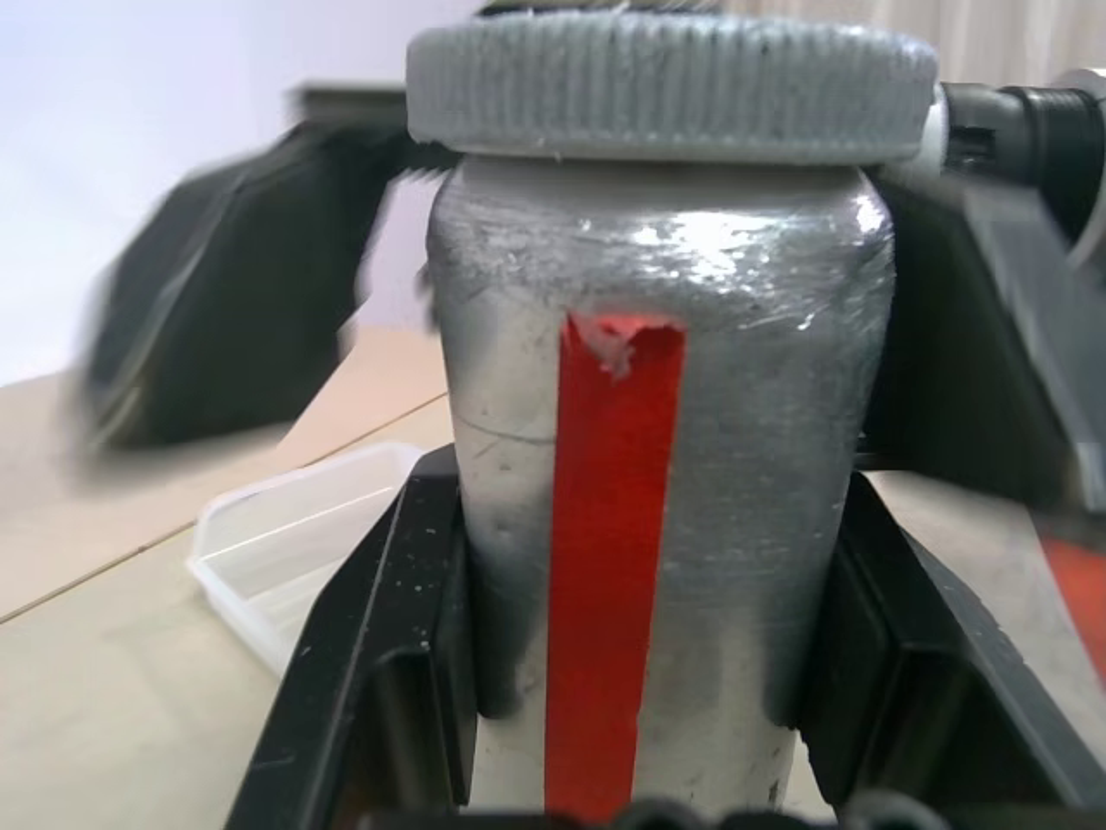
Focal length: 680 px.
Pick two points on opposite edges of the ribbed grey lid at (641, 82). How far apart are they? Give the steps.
Actual span: about 4.6 cm
Opposite edges: (406, 77), (933, 89)
Apparent span = sqrt((933 - 406)^2 + (89 - 77)^2) = 527 px
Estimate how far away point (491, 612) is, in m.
0.071
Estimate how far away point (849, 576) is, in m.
0.066
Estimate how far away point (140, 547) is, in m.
0.322
